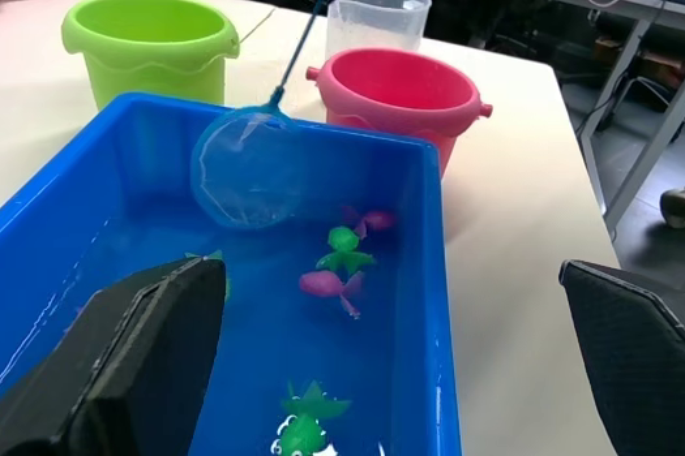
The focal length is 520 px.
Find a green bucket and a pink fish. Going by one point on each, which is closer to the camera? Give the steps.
Green bucket: at (155, 44), depth ≈ 35.7 cm
Pink fish: at (324, 283), depth ≈ 28.5 cm
Compare the depths: 28.5 < 35.7
Answer: pink fish
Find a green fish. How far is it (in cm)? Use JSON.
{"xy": [300, 439], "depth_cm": 21.8}
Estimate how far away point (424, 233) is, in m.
0.260
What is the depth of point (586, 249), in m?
0.414
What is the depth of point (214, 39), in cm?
38.4
